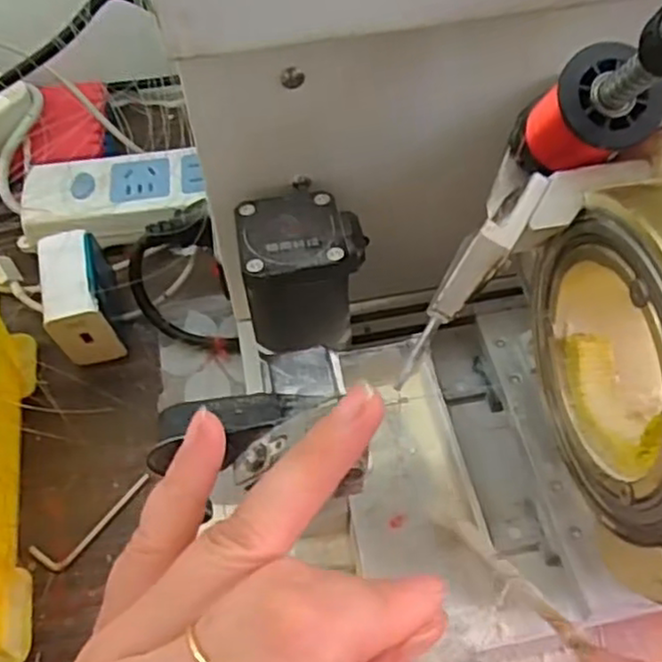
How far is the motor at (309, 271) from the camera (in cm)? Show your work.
Endpoints: (296, 189), (296, 351)
Real span: about 6.7 cm
Span in pixels = 351 - 189 = 162 px
Focal length: about 700 px
Distance from the camera = focal length * real span / span in pixels = 700 * 6.7 / 162 = 29.0 cm
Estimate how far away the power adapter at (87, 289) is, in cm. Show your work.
Endpoints: (70, 230), (89, 365)
Real span: about 7.0 cm
Span in pixels = sqrt((89 - 70)^2 + (365 - 230)^2) = 136 px
Distance from the camera = focal length * real span / span in pixels = 700 * 7.0 / 136 = 36.0 cm
